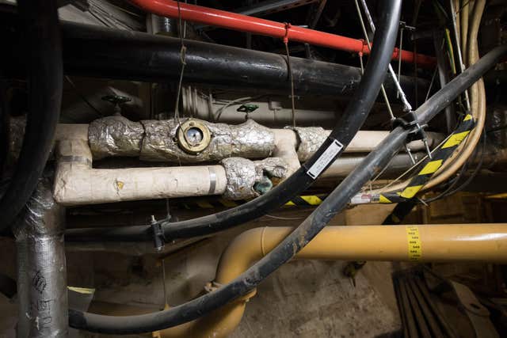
Seen from the camera, the insulated pipe located at <205, 62> lies at a depth of 134 cm.
Seen from the camera, the hanging wire located at <290, 72> lies at a depth of 148 cm.
In this image, the depth of the spot at <105, 9> is roughly 153 cm.
The lagging wrapped pipe located at <219, 139> sits 133 cm from the camera.
The depth of the spot at <358, 245> is 138 cm.
The distance from the camera to the spot at <234, 165> is 125 cm.
The spot at <234, 140> sits 136 cm from the camera.
